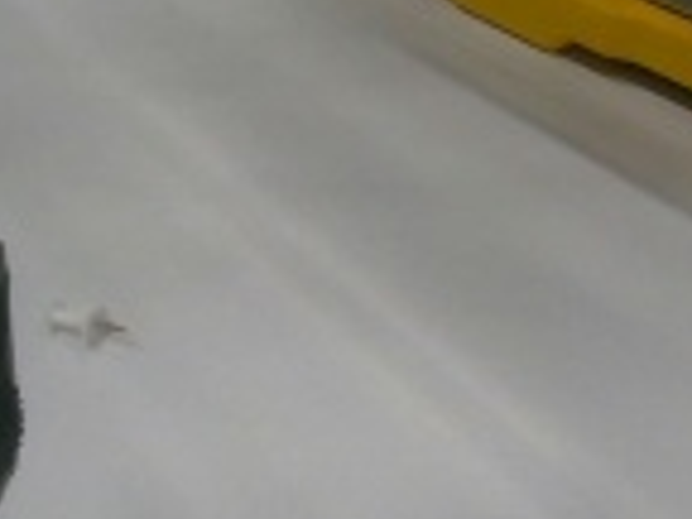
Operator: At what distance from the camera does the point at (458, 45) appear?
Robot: Somewhere near 36 centimeters.
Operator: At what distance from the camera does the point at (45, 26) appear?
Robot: Somewhere near 38 centimeters.
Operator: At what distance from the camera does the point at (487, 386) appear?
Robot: Somewhere near 23 centimeters.
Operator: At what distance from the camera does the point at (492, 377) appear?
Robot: Somewhere near 23 centimeters.
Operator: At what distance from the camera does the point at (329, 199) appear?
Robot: Somewhere near 29 centimeters.
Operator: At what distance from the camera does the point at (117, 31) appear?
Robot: Somewhere near 38 centimeters.
